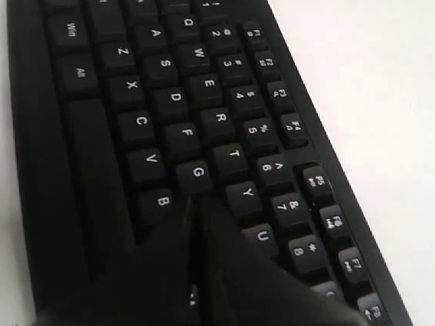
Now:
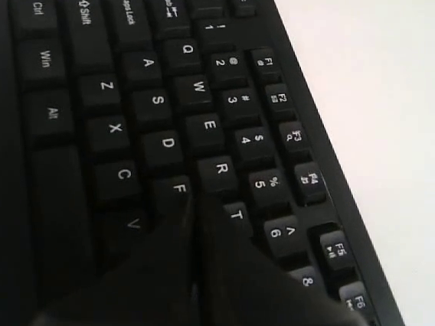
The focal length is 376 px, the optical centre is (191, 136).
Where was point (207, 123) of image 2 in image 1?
[207, 82]
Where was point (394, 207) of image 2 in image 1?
[365, 155]
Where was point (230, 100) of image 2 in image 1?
[225, 64]
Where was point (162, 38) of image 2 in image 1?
[167, 14]
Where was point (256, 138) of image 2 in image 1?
[249, 94]
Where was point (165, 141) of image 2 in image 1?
[173, 96]
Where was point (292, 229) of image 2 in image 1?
[280, 165]
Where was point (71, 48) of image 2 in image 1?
[92, 21]
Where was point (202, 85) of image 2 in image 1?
[202, 51]
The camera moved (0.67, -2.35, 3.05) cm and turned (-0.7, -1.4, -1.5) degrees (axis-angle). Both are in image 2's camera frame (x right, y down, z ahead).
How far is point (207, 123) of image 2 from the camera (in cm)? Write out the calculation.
Same point in image 1: (207, 82)
Lens distortion: small
With the camera's turn undone = (207, 82) rotated by (0.7, 1.4, 1.5) degrees = (218, 78)
Parallax in y = 78 - 123 = -45 px
Pixels from centre = 78 - 136 = -58 px
Depth = (focal length × move down - pixels from centre × move ahead) / parallax = (376 × (-2.35) - (-58) × 3.05) / (-45) = (-883.6 - (-176.9)) / (-45) = -706.7 / (-45) = 15.7 cm
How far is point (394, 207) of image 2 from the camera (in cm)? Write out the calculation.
Same point in image 1: (365, 155)
Lens distortion: small
With the camera's turn undone = (365, 155) rotated by (0.7, 1.4, 1.5) degrees = (376, 155)
Parallax in y = 155 - 207 = -52 px
Pixels from centre = 155 - 136 = 19 px
Depth = (focal length × move down - pixels from centre × move ahead) / parallax = (376 × (-2.35) - 19 × 3.05) / (-52) = (-883.6 - 57.95) / (-52) = -941.55 / (-52) = 18.1 cm
